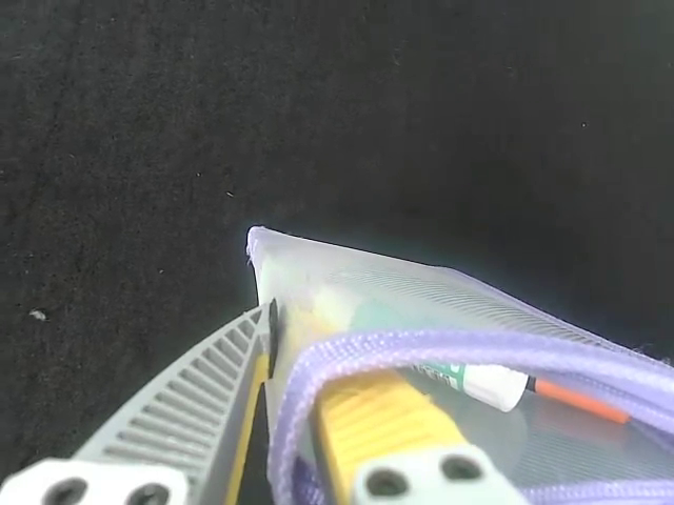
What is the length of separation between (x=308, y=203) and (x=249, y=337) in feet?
0.550

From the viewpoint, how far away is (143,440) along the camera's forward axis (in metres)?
0.086

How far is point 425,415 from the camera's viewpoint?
0.091 m

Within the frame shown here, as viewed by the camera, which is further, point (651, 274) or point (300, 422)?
point (651, 274)

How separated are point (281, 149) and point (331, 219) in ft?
0.166

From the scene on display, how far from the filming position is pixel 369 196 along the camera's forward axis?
29.5 centimetres

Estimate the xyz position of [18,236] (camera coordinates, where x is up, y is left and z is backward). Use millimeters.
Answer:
(5, 162, -254)

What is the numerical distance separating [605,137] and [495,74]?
9.0cm

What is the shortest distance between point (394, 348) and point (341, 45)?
24.3cm

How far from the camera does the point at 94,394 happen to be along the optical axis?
0.848 feet

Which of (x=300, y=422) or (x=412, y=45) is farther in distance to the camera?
(x=412, y=45)

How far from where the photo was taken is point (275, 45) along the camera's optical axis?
28.7 cm

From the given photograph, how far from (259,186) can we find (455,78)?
0.145m

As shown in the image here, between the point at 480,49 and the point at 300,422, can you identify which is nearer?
the point at 300,422

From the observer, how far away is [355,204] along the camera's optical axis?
0.293m

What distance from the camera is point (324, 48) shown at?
0.293m

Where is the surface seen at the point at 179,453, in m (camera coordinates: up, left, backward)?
(-0.035, 0.025, -0.082)

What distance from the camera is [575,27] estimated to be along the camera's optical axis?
1.078ft

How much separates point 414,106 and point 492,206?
0.082 meters

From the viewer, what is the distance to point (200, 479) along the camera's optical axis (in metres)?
0.076

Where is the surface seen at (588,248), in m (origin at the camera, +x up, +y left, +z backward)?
(-0.002, -0.177, -0.324)
